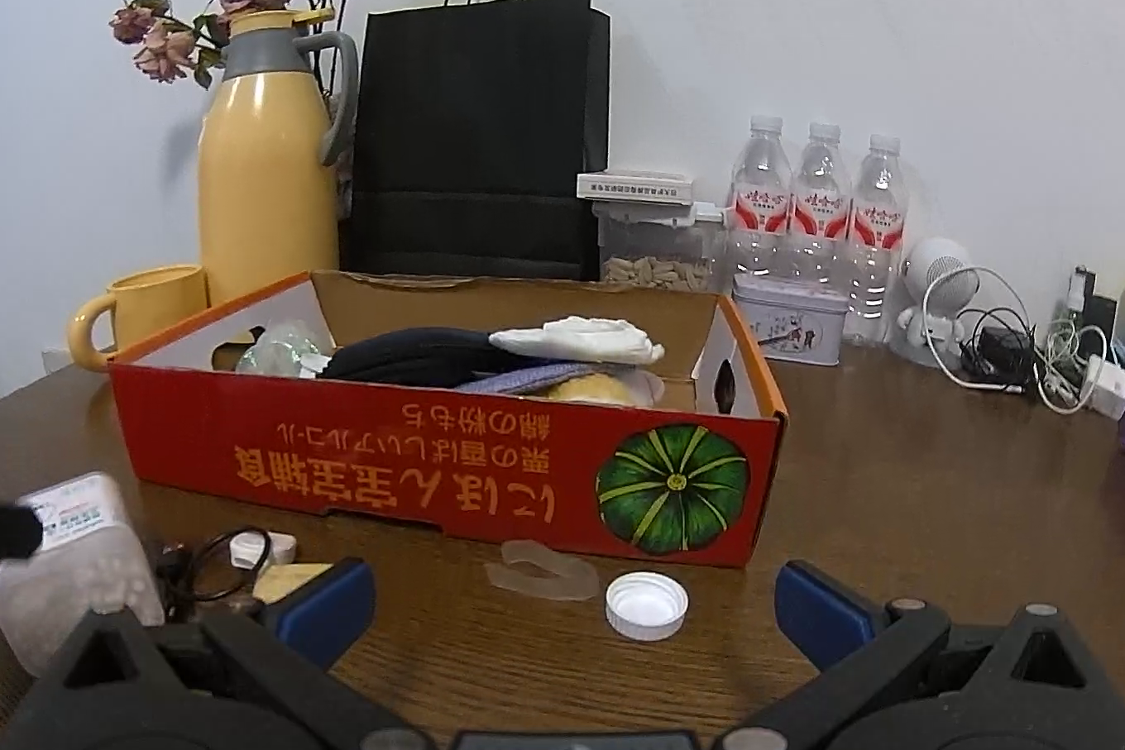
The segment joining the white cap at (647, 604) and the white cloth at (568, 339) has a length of 4.8 inches.
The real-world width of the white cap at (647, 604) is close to 1.2 inches.
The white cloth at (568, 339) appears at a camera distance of 10.7 inches.
